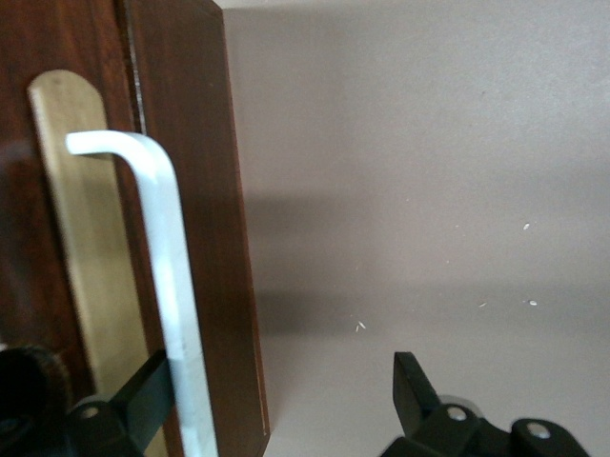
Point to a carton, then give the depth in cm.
Not in the image

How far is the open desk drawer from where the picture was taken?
Not in view

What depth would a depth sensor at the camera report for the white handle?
12.7 centimeters

